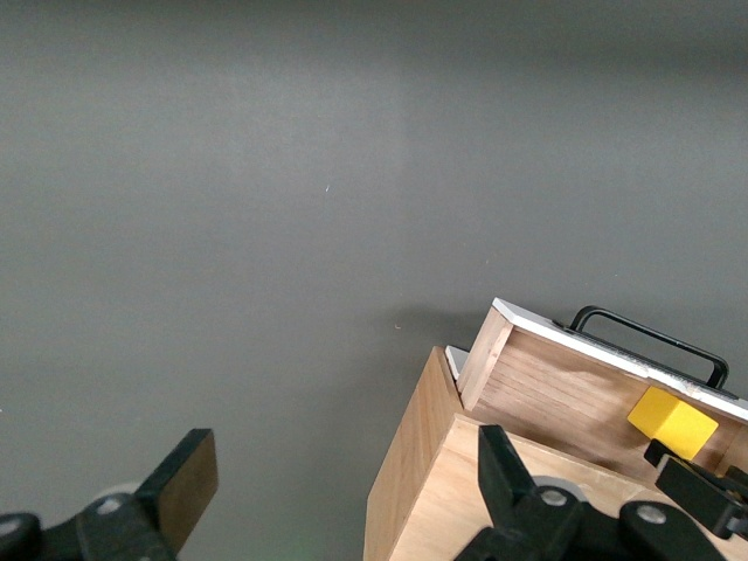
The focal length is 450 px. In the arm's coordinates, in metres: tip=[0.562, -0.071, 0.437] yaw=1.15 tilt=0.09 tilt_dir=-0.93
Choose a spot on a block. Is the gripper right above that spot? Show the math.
Block: at (660, 415)
Where the gripper would land: (384, 277)
Error right in the image ≈ 0.286 m
Error up in the image ≈ -0.125 m
Image right, in the arm's axes = (cos(yaw), sin(yaw)) = (cos(1.15), sin(1.15)) = (0.408, 0.913)
Image up, in the arm's axes = (-sin(yaw), cos(yaw)) = (-0.913, 0.408)
Move = error right * image right + error up * image up = 0.286 * (0.408, 0.913) + (-0.125) * (-0.913, 0.408) = (0.231, 0.210) m
Goal = tip + move = (0.562, -0.071) + (0.231, 0.210) = (0.793, 0.139) m
Distance to move = sqrt(0.231^2 + 0.210^2) = 0.312 m
Lined up (within 0.02 m)? 0.312 >= 0.02, so no
